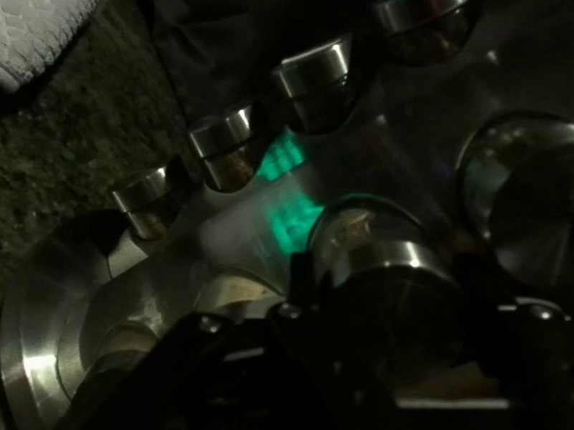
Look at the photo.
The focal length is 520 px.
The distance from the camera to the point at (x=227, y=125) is 25.6 centimeters.
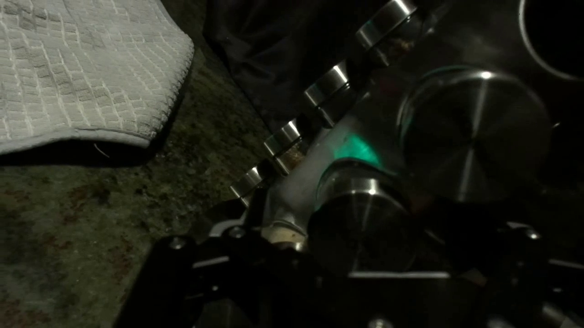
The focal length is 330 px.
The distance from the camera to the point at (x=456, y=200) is 12.5 centimeters.
